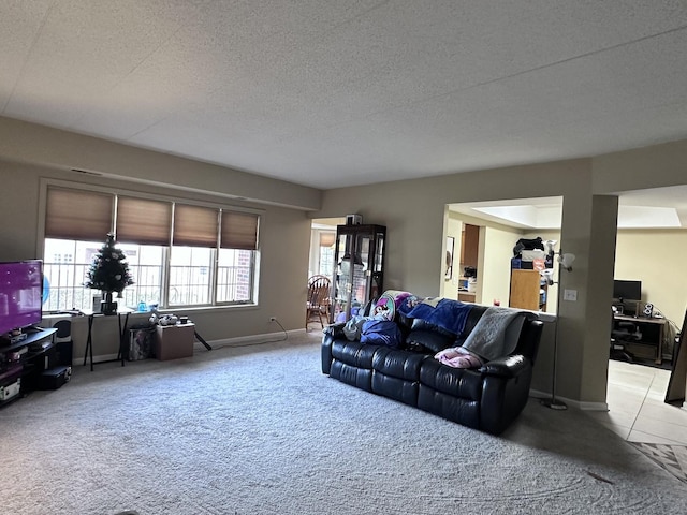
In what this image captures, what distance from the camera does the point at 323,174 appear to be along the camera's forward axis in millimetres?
5398

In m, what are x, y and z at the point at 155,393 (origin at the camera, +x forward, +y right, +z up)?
(3.67, -1.80, -1.30)

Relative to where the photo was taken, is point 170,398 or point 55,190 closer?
point 170,398

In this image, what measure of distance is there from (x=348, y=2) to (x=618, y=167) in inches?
128

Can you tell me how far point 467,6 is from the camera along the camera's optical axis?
170cm

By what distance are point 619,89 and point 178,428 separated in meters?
3.87

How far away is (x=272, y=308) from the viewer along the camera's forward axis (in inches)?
253

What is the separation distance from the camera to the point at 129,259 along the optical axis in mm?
4988

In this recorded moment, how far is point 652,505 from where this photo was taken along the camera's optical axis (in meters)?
2.29

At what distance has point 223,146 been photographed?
4.23 metres

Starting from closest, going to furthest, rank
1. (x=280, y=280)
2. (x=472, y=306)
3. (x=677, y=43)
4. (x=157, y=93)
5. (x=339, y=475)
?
1. (x=677, y=43)
2. (x=339, y=475)
3. (x=157, y=93)
4. (x=472, y=306)
5. (x=280, y=280)

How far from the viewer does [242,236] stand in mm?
6035

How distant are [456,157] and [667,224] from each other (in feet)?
13.8

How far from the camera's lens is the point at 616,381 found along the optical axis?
4891mm

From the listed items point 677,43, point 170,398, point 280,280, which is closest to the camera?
point 677,43

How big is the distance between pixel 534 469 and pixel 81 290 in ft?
16.5

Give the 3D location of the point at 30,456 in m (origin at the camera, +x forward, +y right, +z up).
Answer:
(2.47, -2.02, -1.28)

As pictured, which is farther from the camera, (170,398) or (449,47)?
(170,398)

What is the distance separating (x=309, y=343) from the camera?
239 inches

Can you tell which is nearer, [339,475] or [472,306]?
[339,475]

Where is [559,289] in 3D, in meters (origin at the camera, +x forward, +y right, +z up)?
(4.04, 2.27, -0.33)

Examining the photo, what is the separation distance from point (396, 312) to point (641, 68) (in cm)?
320

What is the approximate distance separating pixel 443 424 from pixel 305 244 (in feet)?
13.9
